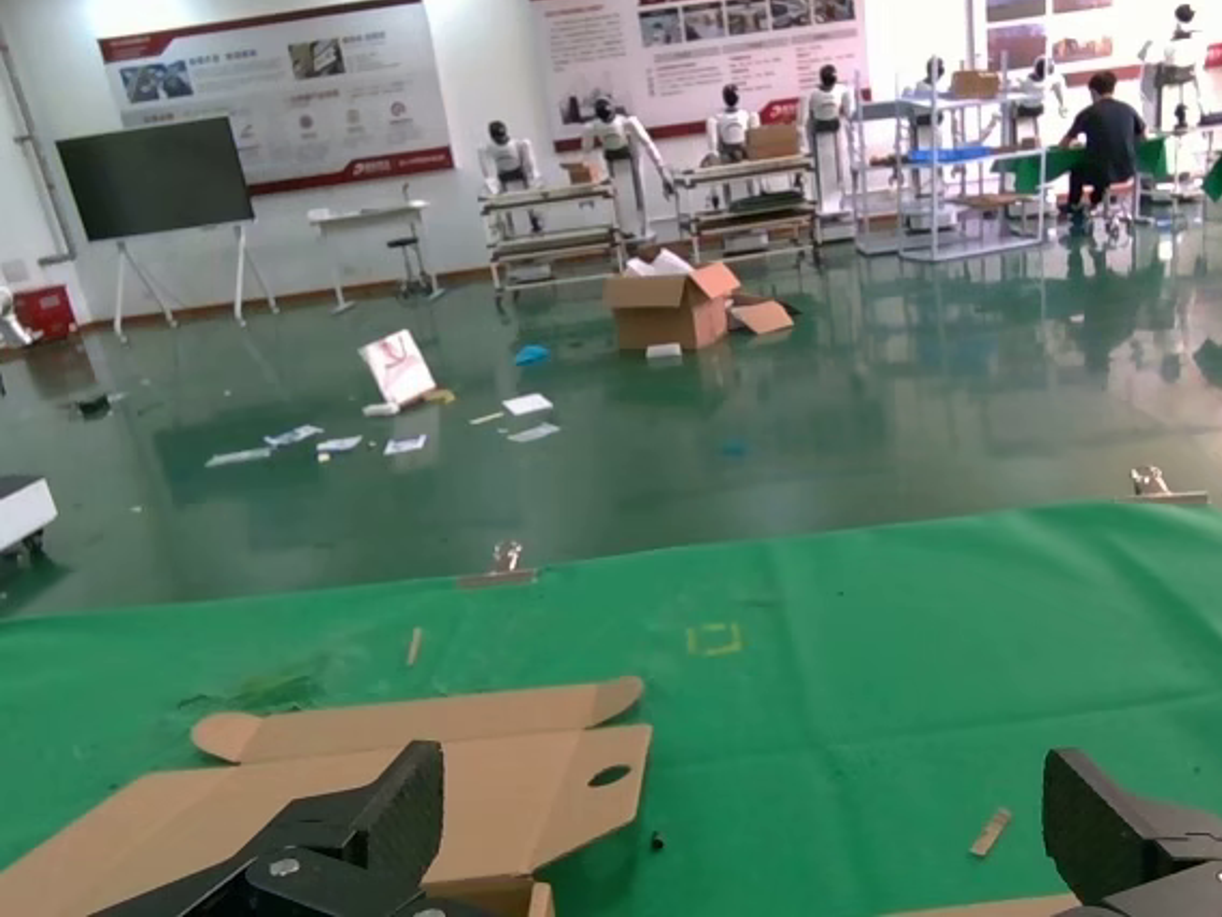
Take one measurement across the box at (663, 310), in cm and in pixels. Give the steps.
Real size ~ 58.8 cm
Edges: (613, 317), (724, 303)
Size in the image = sqrt((724 - 613)**2 + (317 - 303)**2) = 112 px
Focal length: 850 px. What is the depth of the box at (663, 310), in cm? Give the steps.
Distance from the camera = focal length * real size / size in the image = 850 * 58.8 / 112 = 446.2 cm
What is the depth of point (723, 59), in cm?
638.2
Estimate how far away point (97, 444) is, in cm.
418.5
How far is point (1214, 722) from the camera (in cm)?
47.8
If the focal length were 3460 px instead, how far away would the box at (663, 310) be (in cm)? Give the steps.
Distance from the camera = focal length * real size / size in the image = 3460 * 58.8 / 112 = 1816.5 cm
